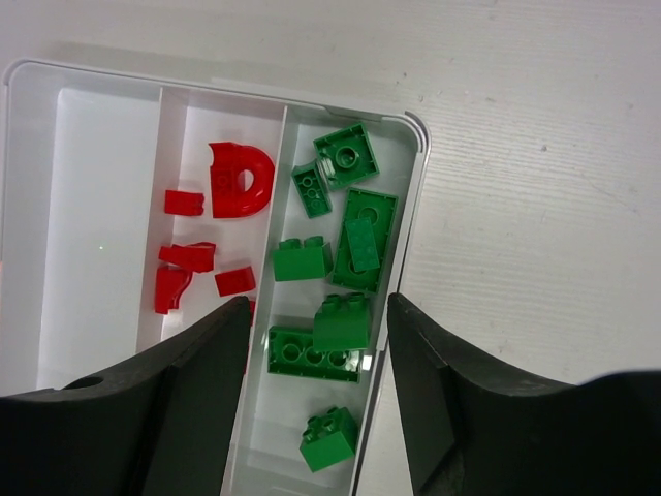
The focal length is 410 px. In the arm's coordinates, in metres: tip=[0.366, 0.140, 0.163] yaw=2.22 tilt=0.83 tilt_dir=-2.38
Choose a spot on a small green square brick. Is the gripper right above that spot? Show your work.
Small green square brick: at (343, 320)
Going straight down, the gripper lands at: (347, 271)
Error right in the image ≈ -0.001 m
Error up in the image ≈ -0.026 m
Image right, in the arm's axes = (cos(yaw), sin(yaw)) = (cos(2.22), sin(2.22)) = (-0.605, 0.797)
Image up, in the arm's axes = (-sin(yaw), cos(yaw)) = (-0.797, -0.605)
Move = error right × image right + error up × image up = -0.001 × (-0.605, 0.797) + (-0.026) × (-0.797, -0.605) = (0.021, 0.015) m
Target = tip + move = (0.366, 0.140) + (0.021, 0.015) = (0.387, 0.155) m
Length of the move = √(0.021² + 0.015²) = 0.026 m
Lined up (within 0.02 m)? 0.026 ≥ 0.02, so no
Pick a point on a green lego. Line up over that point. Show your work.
Green lego: at (328, 441)
Going straight down, the gripper lands at: (347, 271)
Error right in the image ≈ -0.012 m
Error up in the image ≈ -0.107 m
Image right, in the arm's axes = (cos(yaw), sin(yaw)) = (cos(2.22), sin(2.22)) = (-0.605, 0.797)
Image up, in the arm's axes = (-sin(yaw), cos(yaw)) = (-0.797, -0.605)
Move = error right × image right + error up × image up = -0.012 × (-0.605, 0.797) + (-0.107) × (-0.797, -0.605) = (0.093, 0.055) m
Target = tip + move = (0.366, 0.140) + (0.093, 0.055) = (0.459, 0.195) m
Length of the move = √(0.093² + 0.055²) = 0.108 m
Already lined up (within 0.02 m)? 0.108 ≥ 0.02, so no
